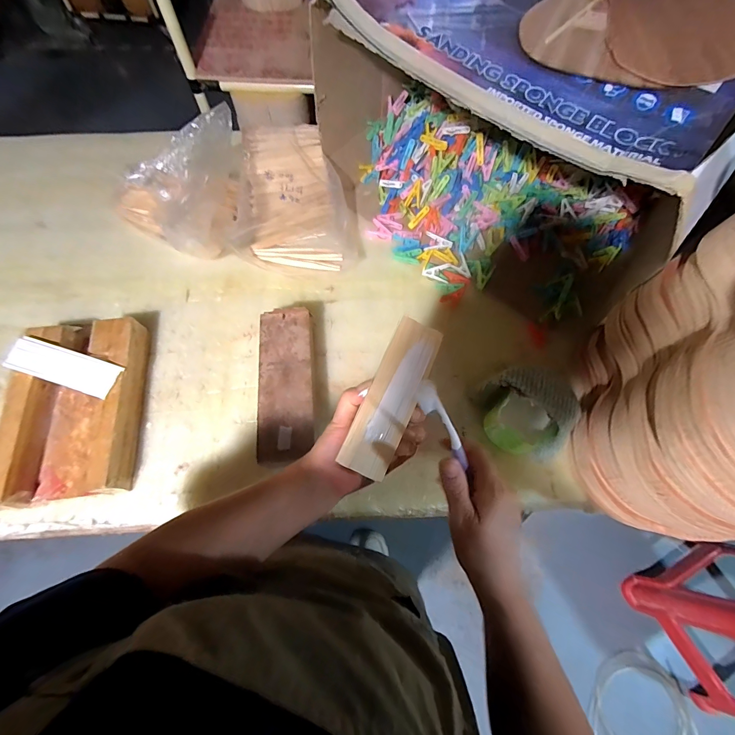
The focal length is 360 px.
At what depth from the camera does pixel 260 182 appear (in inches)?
29.67

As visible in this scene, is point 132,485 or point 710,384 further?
point 132,485

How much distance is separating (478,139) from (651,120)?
351 mm

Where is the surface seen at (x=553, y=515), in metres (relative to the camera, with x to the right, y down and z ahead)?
(0.676, 0.540, 1.304)

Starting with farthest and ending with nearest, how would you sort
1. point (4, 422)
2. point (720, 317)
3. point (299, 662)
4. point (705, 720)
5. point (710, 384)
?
point (705, 720)
point (4, 422)
point (720, 317)
point (710, 384)
point (299, 662)

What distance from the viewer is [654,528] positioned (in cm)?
47.6

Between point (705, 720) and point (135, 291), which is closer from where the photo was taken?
point (135, 291)

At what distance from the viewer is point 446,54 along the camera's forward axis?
471mm

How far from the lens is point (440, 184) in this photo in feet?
2.376

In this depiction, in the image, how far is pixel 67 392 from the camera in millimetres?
594

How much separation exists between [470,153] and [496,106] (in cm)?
30.5

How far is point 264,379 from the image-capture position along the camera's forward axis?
55.6 cm

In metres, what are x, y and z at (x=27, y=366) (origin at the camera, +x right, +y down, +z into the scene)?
(-0.544, -0.001, 0.572)

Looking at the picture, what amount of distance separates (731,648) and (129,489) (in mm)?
1741

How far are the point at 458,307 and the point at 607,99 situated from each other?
342 millimetres

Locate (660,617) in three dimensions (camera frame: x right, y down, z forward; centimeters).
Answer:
(91.4, 78.1, 111.6)

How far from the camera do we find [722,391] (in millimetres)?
320

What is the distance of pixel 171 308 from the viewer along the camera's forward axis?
0.675 m

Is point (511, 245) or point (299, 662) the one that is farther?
point (511, 245)

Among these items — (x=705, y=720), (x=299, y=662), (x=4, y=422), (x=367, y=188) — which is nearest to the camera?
(x=299, y=662)

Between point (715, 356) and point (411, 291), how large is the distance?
45.1 cm

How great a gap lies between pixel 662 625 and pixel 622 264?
117.2 cm

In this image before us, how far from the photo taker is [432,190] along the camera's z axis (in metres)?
0.726
